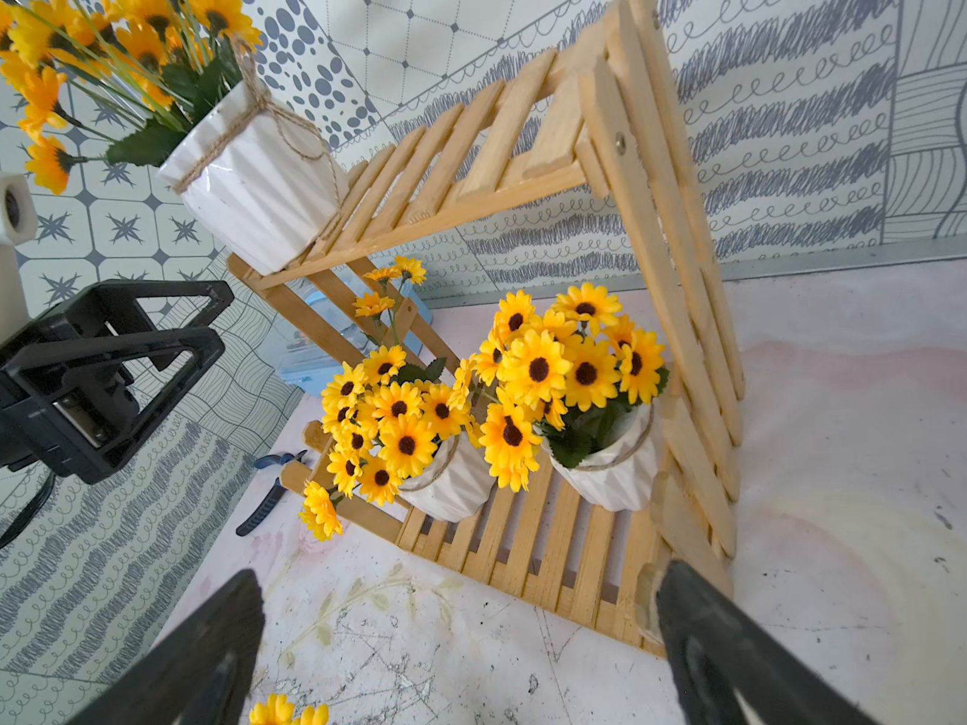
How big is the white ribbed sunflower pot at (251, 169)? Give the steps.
True size ≈ 8.8 cm
Edges: (209, 230), (310, 123)
Size in the image = √((310 - 209)² + (230 - 123)²) = 147 px
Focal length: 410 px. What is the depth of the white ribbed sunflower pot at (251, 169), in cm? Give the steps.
Depth = focal length · true size / size in the image = 410 · 8.8 / 147 = 24.5 cm
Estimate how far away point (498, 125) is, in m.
0.186
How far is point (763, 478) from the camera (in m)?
0.293
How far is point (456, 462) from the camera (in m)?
0.356
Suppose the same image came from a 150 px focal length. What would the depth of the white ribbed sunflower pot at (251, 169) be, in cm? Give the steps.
Depth = focal length · true size / size in the image = 150 · 8.8 / 147 = 9.0 cm
